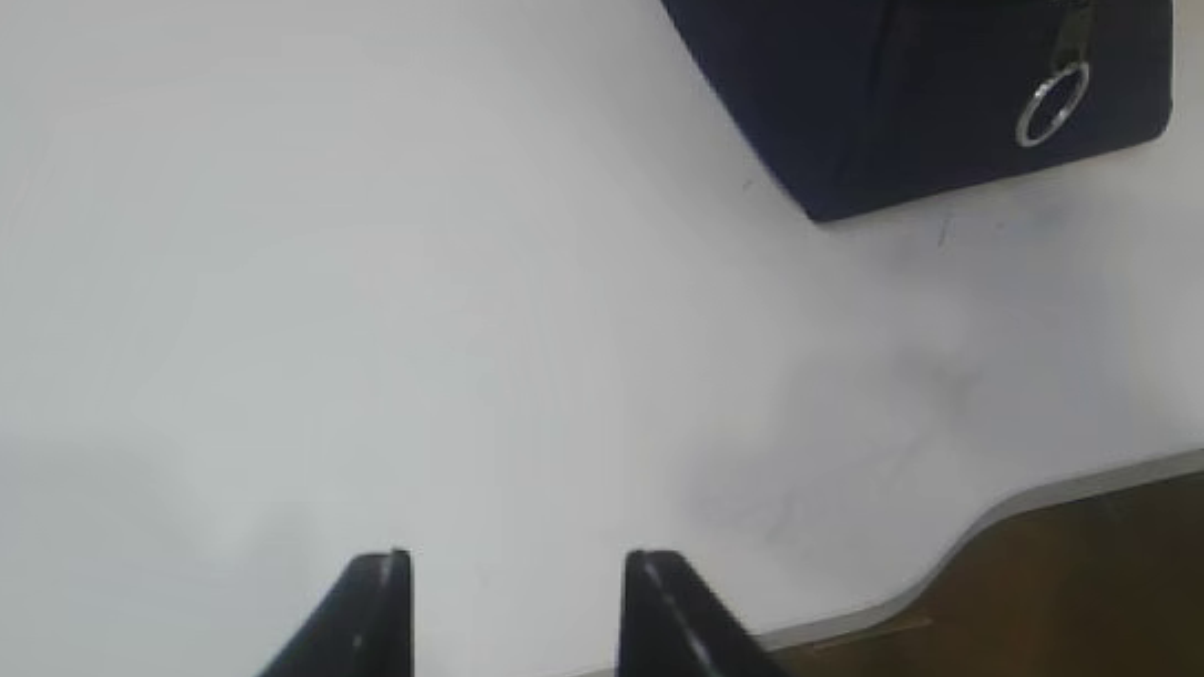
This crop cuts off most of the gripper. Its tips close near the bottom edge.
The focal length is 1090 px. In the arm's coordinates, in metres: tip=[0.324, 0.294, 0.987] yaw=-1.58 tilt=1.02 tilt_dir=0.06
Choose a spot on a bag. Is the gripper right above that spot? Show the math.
Bag: pixel (916, 23)
Spot straight below the gripper: below the image
Offset right in the image ≈ 0.110 m
Offset up in the image ≈ 0.229 m
Image right, in the arm's axes = (cos(yaw), sin(yaw)) = (cos(-1.58), sin(-1.58)) = (-0.009, -1.000)
Image up, in the arm's axes = (-sin(yaw), cos(yaw)) = (1.000, -0.009)
Move = offset right * image right + offset up * image up = 0.110 * (-0.009, -1.000) + 0.229 * (1.000, -0.009) = (0.228, -0.112) m
Goal = tip + move = (0.324, 0.294) + (0.228, -0.112) = (0.552, 0.182) m
Distance to move = sqrt(0.228^2 + (-0.112)^2) = 0.254 m
Lined up (within 0.02 m)? 0.254 >= 0.02, so no
